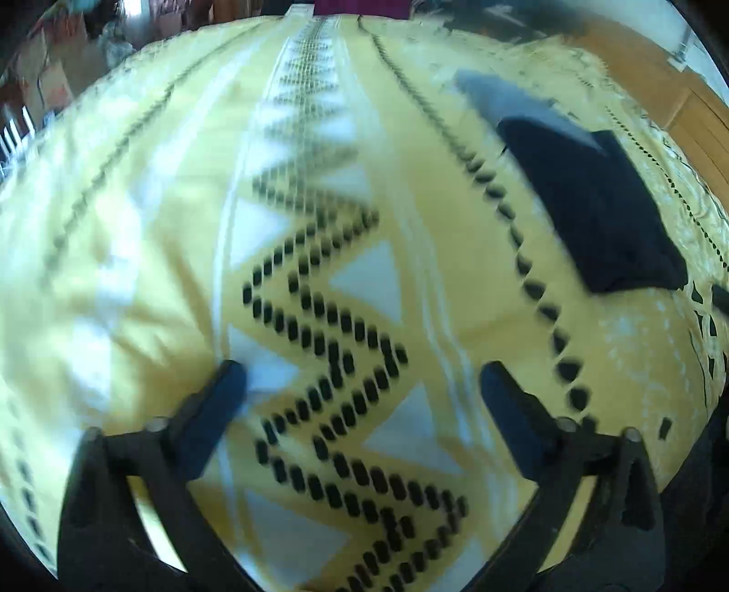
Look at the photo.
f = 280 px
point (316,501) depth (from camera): 4 in
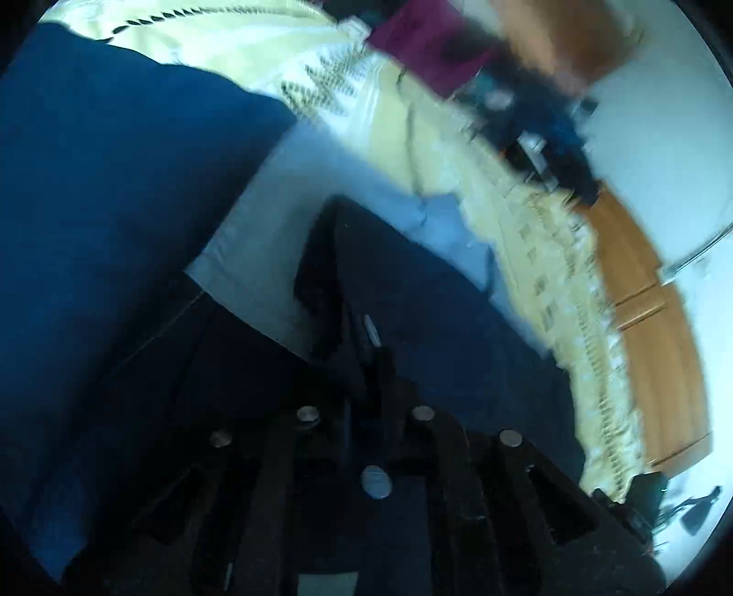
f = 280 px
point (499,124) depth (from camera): 43 in
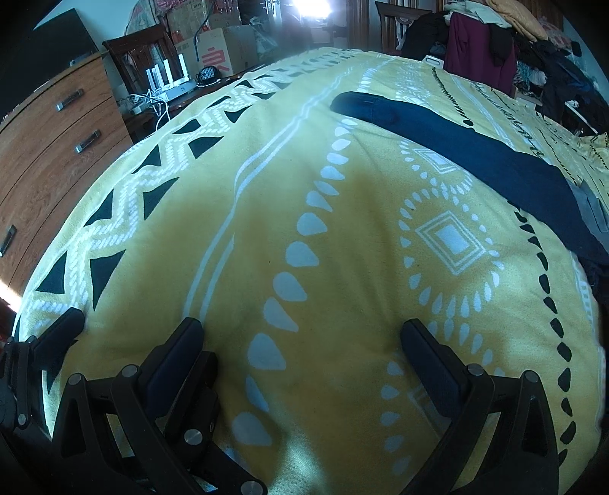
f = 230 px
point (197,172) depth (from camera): 7 in
